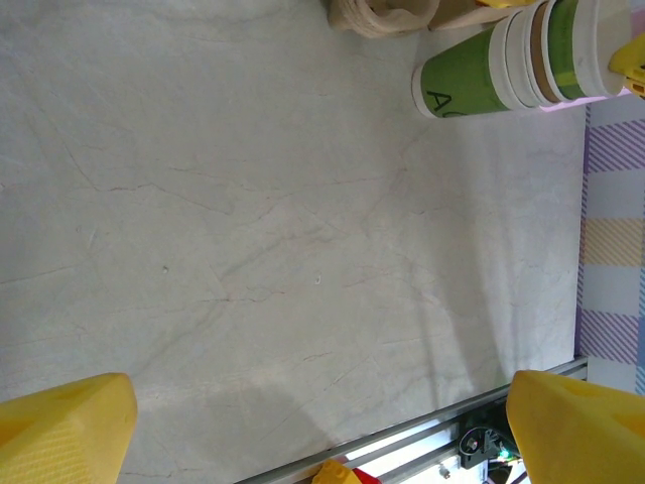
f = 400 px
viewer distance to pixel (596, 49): 0.286 m
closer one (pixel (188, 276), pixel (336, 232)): pixel (188, 276)
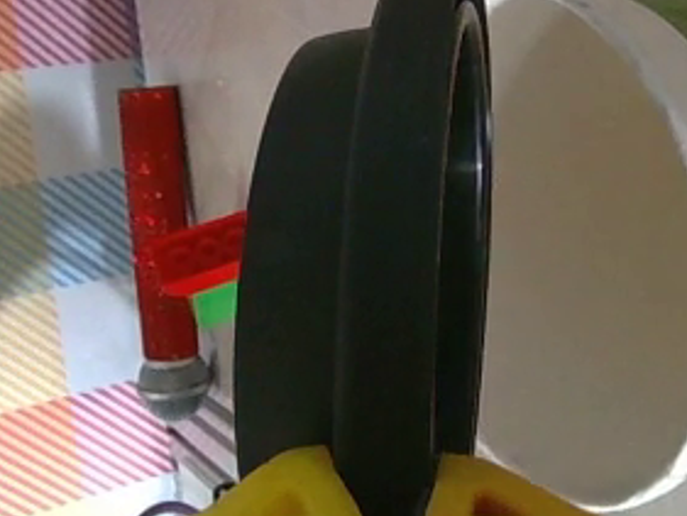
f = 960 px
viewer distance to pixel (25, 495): 0.782 m
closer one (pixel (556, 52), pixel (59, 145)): pixel (556, 52)
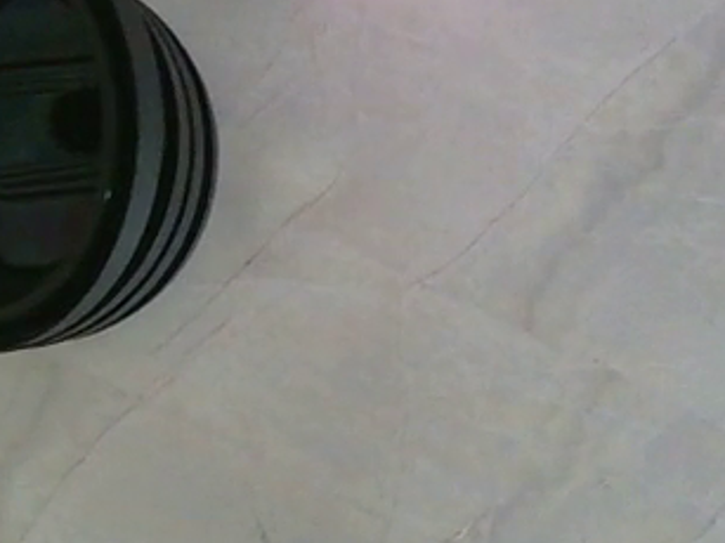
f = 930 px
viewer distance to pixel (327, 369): 0.232 m
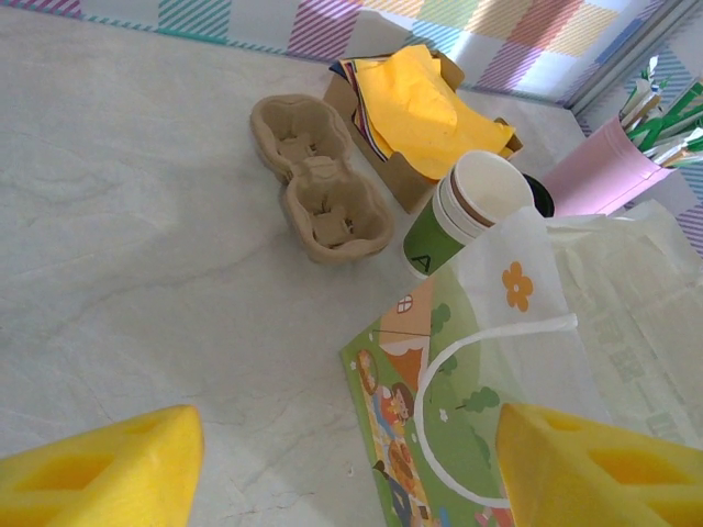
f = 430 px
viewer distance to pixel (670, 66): 0.733 m
